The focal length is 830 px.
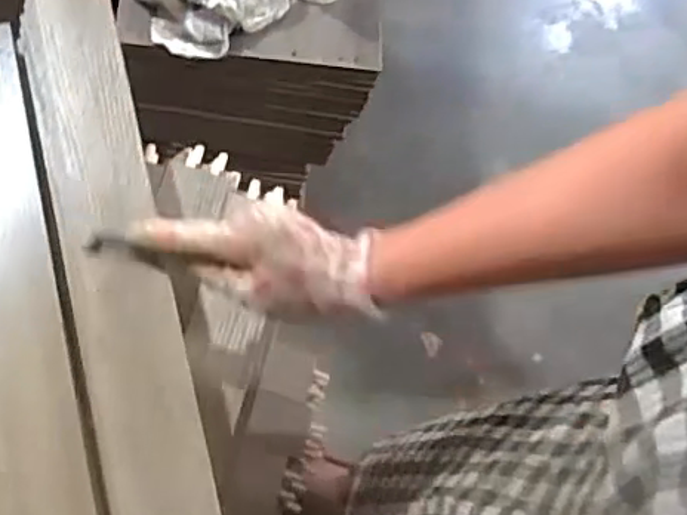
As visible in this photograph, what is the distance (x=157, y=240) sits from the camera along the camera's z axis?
51.9 centimetres

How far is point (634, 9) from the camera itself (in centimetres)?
160.0

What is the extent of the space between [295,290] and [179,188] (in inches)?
6.75

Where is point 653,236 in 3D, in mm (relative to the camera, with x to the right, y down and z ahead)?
(154, -13, 457)

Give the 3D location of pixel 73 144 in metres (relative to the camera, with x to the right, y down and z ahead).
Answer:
(-0.186, -0.078, 0.546)

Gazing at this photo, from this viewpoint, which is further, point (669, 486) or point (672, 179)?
point (672, 179)

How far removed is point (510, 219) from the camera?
48.6 cm

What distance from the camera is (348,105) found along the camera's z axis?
884mm

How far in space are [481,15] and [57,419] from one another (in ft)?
4.05

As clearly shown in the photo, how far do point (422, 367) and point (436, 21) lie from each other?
2.134 feet

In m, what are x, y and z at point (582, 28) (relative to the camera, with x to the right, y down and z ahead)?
(0.428, -0.422, 1.577)

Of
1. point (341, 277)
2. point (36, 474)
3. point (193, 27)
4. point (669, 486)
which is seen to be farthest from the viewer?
point (193, 27)

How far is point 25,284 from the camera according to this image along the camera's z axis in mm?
601

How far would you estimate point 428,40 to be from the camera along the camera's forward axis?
1.55 m

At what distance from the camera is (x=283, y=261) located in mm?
504

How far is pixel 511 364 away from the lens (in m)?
1.35

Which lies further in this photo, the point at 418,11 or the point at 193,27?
the point at 418,11

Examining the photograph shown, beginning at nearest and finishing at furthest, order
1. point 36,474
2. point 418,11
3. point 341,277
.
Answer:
point 341,277, point 36,474, point 418,11

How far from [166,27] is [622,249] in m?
0.50

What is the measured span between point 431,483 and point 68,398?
0.27m

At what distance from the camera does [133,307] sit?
51.4 cm

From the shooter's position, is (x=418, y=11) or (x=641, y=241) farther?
(x=418, y=11)

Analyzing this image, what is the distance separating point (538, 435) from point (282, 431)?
357mm
